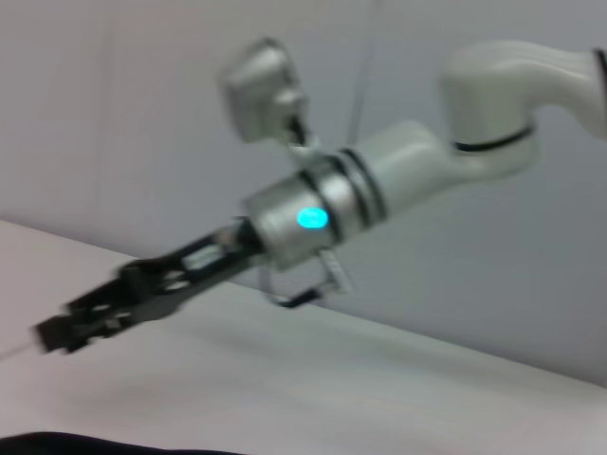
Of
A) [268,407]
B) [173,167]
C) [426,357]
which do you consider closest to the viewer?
[268,407]

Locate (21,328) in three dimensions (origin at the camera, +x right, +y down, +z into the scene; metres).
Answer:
(-0.269, 0.095, 0.569)

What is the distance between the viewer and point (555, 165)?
0.735m

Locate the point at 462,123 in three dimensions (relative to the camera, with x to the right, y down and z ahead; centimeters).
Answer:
(12.7, -8.3, 44.7)

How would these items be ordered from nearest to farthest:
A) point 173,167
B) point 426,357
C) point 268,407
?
point 268,407 < point 426,357 < point 173,167

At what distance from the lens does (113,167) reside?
2.912 ft

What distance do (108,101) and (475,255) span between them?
0.576m

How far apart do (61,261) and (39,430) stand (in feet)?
1.380

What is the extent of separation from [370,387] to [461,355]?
0.201 meters

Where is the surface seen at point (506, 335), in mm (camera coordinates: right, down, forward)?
(280, 139, 779)

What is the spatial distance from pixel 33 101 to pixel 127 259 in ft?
0.945

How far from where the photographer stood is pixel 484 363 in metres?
0.729

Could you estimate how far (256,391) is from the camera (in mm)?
534

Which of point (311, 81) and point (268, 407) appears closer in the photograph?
point (268, 407)

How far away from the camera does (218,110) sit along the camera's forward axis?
83.2cm

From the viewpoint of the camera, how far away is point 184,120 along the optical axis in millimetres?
847

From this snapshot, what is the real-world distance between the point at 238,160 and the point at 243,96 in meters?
0.391

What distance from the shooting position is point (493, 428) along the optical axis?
0.555 meters

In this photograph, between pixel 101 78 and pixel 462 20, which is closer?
pixel 462 20

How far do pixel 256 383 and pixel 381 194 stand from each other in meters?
0.228

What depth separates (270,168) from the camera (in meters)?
0.828

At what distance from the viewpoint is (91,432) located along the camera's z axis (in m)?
0.422

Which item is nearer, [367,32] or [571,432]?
[571,432]
